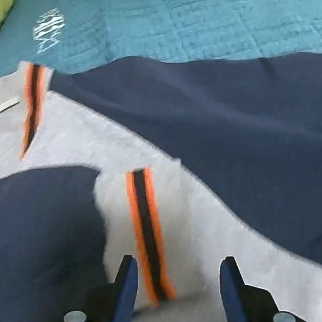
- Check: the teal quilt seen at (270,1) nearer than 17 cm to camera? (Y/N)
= N
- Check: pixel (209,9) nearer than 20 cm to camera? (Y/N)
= N
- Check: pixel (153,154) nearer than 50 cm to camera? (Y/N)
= Y
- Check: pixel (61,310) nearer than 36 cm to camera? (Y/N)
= Y
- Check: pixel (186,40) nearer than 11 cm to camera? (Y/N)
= N
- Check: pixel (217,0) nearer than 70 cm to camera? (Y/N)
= Y
